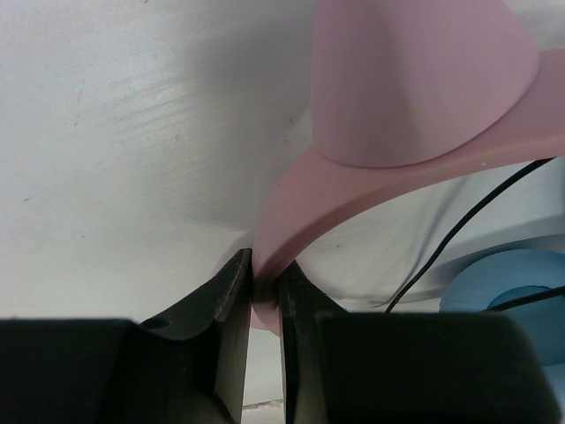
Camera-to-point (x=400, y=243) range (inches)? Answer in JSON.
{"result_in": 7.0}

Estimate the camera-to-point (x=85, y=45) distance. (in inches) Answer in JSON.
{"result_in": 3.9}

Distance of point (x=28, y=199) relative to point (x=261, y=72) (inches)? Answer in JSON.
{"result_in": 4.1}

